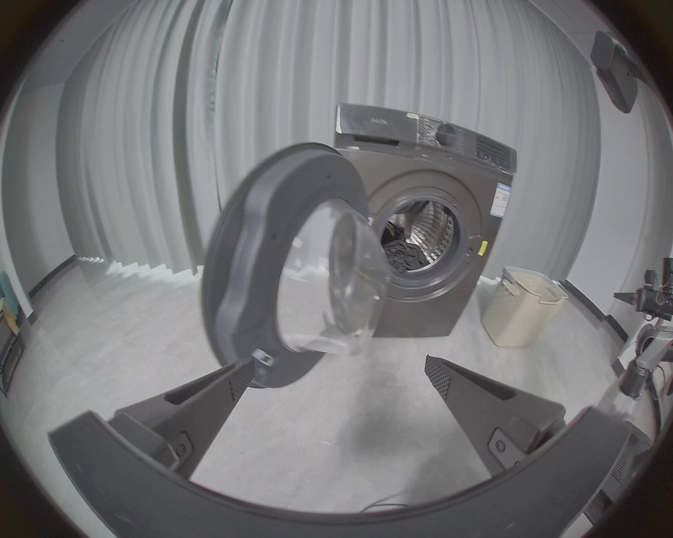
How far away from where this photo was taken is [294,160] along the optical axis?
197 millimetres

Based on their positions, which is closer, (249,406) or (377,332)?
(249,406)

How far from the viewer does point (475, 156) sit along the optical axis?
15.49 inches

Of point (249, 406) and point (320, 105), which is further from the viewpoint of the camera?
point (320, 105)

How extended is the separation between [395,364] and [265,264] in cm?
70.8

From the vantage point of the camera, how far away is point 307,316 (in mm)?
242

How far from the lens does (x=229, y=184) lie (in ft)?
2.984

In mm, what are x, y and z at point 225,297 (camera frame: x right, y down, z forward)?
(-115, 30, 174)

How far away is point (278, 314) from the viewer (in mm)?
231

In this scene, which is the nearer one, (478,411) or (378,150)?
(478,411)

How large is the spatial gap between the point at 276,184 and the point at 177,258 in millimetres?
1272

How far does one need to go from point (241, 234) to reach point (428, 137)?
1.702 feet

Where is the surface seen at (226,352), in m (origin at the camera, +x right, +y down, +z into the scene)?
(-0.122, 0.094, 0.176)

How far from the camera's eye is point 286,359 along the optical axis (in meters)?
0.270

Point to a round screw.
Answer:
(182, 447)

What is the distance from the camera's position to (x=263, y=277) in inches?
7.44

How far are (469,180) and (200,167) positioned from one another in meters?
1.250

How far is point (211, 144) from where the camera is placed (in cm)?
77.1
